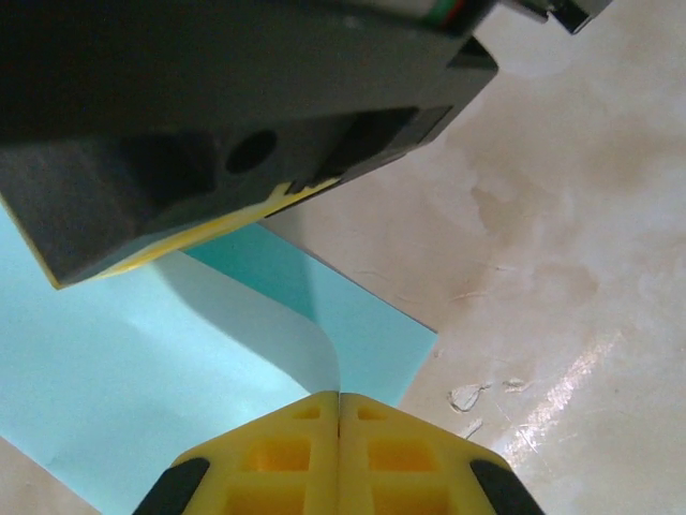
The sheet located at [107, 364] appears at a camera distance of 5.1 inches.
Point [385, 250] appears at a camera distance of 4.9 inches.
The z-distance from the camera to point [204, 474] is 2.4 inches.
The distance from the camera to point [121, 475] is 5.0 inches.
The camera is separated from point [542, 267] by 4.8 inches.
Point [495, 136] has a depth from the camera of 4.9 inches.
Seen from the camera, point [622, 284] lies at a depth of 4.7 inches.
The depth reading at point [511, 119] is 4.9 inches.
